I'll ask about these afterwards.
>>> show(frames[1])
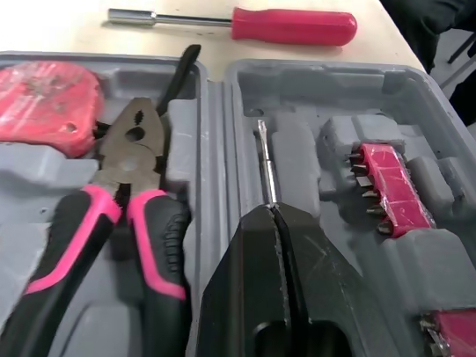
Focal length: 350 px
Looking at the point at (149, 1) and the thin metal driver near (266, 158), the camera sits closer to the thin metal driver near (266, 158).
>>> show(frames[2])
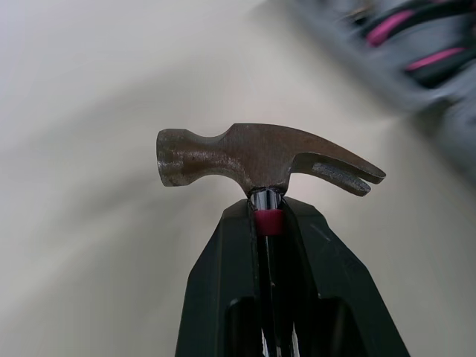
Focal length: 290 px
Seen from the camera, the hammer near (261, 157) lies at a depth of 9.4 cm.
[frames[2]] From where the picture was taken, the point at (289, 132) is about 9.6 cm away.
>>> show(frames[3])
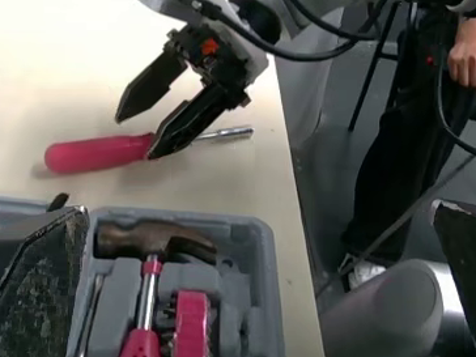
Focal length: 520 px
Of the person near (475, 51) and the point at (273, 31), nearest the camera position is the point at (273, 31).
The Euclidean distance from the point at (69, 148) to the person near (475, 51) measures 86.1 cm.
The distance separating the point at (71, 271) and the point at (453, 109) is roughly 110.5 cm.
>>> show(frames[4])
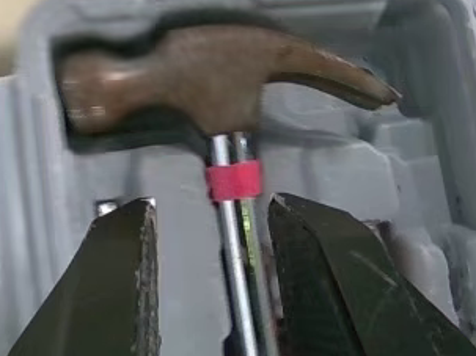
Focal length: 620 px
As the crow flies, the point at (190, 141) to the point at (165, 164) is 0.8 cm.
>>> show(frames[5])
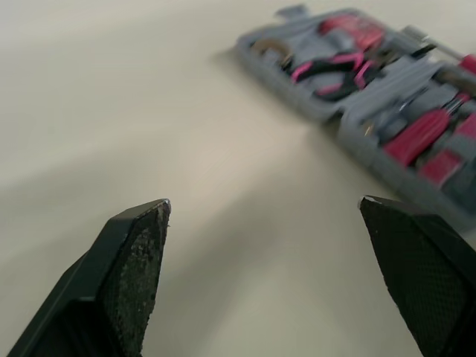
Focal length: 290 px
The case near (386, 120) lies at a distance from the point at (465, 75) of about 14.0 cm.
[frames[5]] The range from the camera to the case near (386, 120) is 24.0 cm.
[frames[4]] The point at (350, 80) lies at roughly 14.6 cm from the camera.
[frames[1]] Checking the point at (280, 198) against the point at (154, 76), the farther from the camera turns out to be the point at (154, 76).
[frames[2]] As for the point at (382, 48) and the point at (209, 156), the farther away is the point at (382, 48).
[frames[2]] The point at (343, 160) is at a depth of 9.2 cm.
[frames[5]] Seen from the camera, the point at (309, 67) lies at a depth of 25.3 cm.
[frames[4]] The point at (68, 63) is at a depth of 13.4 cm.
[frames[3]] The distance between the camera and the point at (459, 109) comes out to 107.0 cm.
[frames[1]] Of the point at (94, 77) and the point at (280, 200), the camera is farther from the point at (94, 77).
